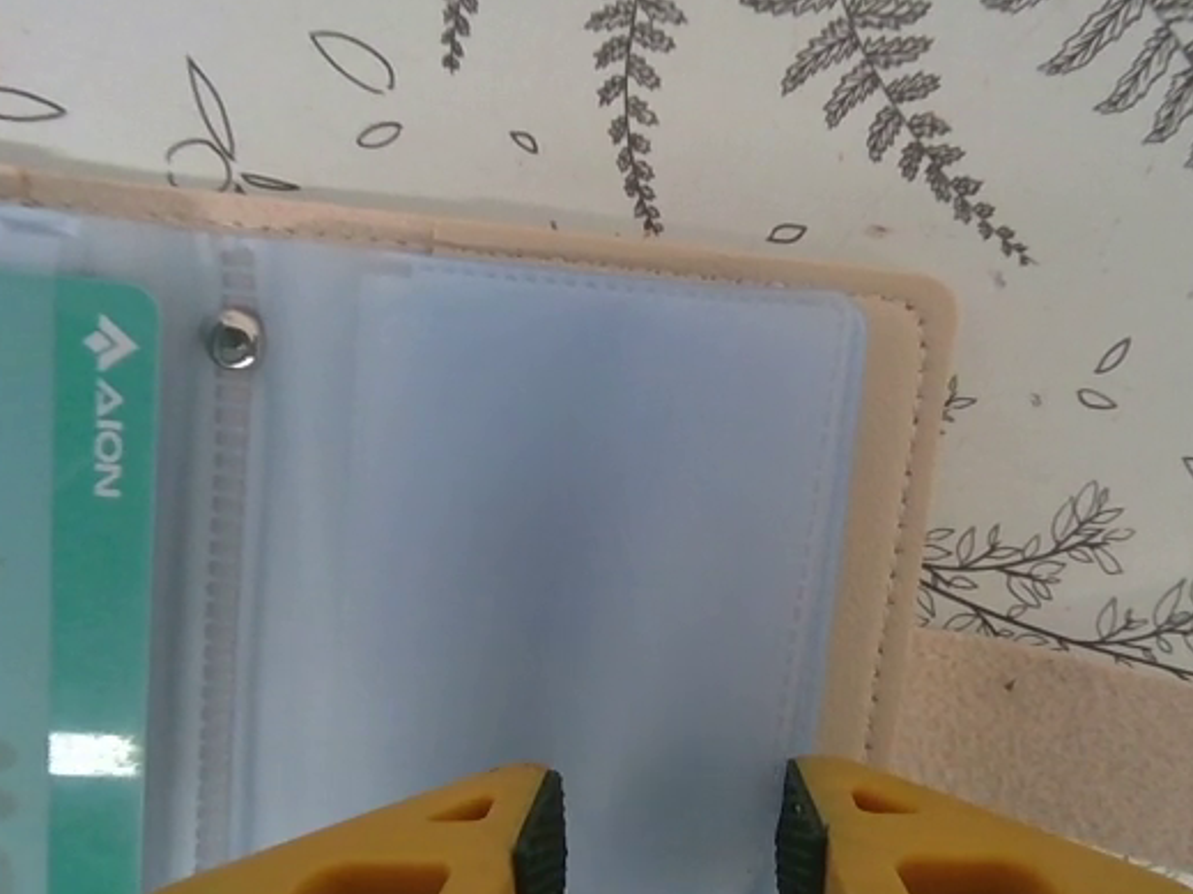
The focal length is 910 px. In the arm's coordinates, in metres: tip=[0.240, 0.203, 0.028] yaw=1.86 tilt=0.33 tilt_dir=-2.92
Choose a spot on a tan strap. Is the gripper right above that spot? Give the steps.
Tan strap: pixel (1125, 768)
Where the gripper would land: (670, 763)
Gap right in the image ≈ 0.055 m
Gap up in the image ≈ -0.003 m
Image right, in the arm's axes = (cos(yaw), sin(yaw)) = (cos(1.86), sin(1.86)) = (-0.285, 0.958)
Image up, in the arm's axes = (-sin(yaw), cos(yaw)) = (-0.958, -0.285)
Move = gap right · image right + gap up · image up = 0.055 · (-0.285, 0.958) + (-0.003) · (-0.958, -0.285) = (-0.013, 0.054) m
Goal = tip + move = (0.240, 0.203) + (-0.013, 0.054) = (0.227, 0.257) m
Length of the move = √((-0.013)² + 0.054²) = 0.056 m
Lined up (within 0.02 m)? 0.056 ≥ 0.02, so no
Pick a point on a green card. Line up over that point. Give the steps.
Green card: pixel (99, 545)
Where the gripper would land: (670, 763)
Gap right in the image ≈ -0.062 m
Gap up in the image ≈ 0.026 m
Image right, in the arm's axes = (cos(yaw), sin(yaw)) = (cos(1.86), sin(1.86)) = (-0.285, 0.958)
Image up, in the arm's axes = (-sin(yaw), cos(yaw)) = (-0.958, -0.285)
Move = gap right · image right + gap up · image up = -0.062 · (-0.285, 0.958) + 0.026 · (-0.958, -0.285) = (-0.007, -0.067) m
Goal = tip + move = (0.240, 0.203) + (-0.007, -0.067) = (0.233, 0.136) m
Length of the move = √((-0.007)² + (-0.067)²) = 0.067 m
Lined up already (within 0.02 m)? 0.067 ≥ 0.02, so no
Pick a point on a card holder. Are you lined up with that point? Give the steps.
Card holder: pixel (596, 545)
Where the gripper would land: (670, 763)
Gap right in the image ≈ -0.008 m
Gap up in the image ≈ 0.026 m
Image right, in the arm's axes = (cos(yaw), sin(yaw)) = (cos(1.86), sin(1.86)) = (-0.285, 0.958)
Image up, in the arm's axes = (-sin(yaw), cos(yaw)) = (-0.958, -0.285)
Move = gap right · image right + gap up · image up = -0.008 · (-0.285, 0.958) + 0.026 · (-0.958, -0.285) = (-0.023, -0.015) m
Goal = tip + move = (0.240, 0.203) + (-0.023, -0.015) = (0.217, 0.188) m
Length of the move = √((-0.023)² + (-0.015)²) = 0.027 m
Lined up (within 0.02 m)? 0.027 ≥ 0.02, so no
